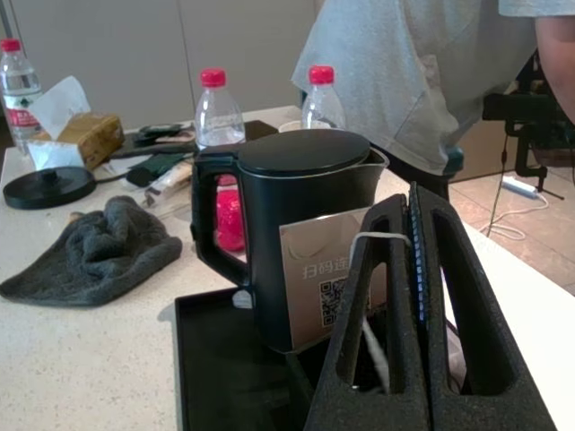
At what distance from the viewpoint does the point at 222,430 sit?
1.596 feet

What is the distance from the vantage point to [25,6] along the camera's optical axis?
79.72 inches

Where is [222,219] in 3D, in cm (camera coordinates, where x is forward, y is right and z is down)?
(74.8, -8.0, 0.5)

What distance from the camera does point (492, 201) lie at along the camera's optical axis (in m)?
2.559

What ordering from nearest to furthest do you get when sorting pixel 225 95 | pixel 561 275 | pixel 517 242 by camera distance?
1. pixel 225 95
2. pixel 561 275
3. pixel 517 242

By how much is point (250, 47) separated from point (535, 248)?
135.6 cm

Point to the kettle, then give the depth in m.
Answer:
[292, 212], 0.491 m

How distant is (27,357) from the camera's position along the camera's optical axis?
2.014 ft

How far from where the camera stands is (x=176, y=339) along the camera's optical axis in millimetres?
617

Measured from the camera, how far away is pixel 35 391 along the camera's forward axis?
563 mm

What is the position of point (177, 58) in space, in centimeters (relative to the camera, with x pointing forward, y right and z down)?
(222.6, -39.9, -58.0)

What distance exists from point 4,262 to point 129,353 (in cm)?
30.3

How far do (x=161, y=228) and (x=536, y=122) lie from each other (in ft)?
2.618

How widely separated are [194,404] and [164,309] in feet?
0.555

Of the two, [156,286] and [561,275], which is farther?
[561,275]

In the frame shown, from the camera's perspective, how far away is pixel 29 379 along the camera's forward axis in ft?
1.906

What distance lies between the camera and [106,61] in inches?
84.92

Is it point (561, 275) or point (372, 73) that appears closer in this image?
point (372, 73)
